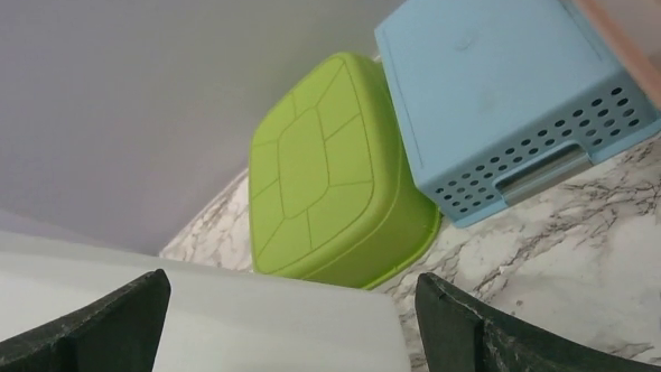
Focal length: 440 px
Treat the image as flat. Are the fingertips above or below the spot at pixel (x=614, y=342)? above
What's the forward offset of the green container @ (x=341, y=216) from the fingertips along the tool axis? 250 mm
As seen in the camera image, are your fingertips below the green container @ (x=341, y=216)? yes
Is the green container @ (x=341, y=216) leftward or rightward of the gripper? right
